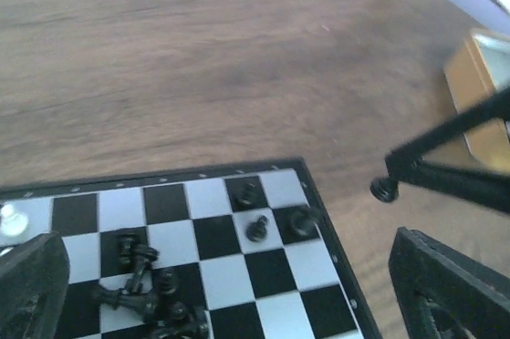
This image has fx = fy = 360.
Prompt: Distance between end-effector fingertips and the black pawn @ (256,231)?
1) 0.167 metres 2) 1.444 metres 3) 0.342 metres 4) 0.703 metres
Response: 1

Prompt: Distance between end-effector fingertips and the small checkered board @ (285,286)?
1) 0.023 metres 2) 0.045 metres 3) 0.088 metres 4) 0.171 metres
Response: 4

